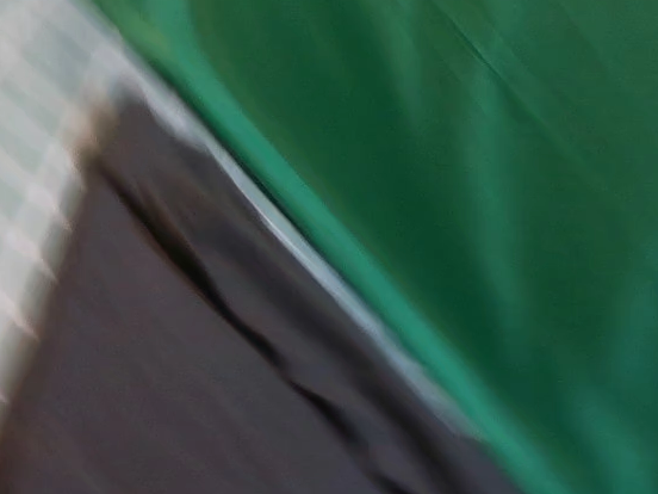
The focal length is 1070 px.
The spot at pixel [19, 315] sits 39.4 centimetres from the camera.
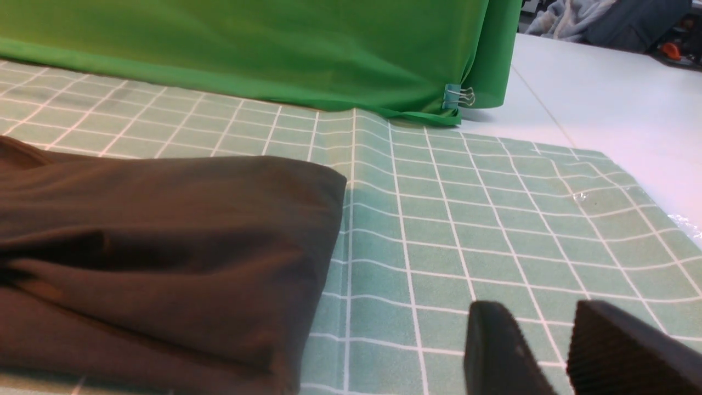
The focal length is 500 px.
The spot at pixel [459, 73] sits 64.9 centimetres from the camera.
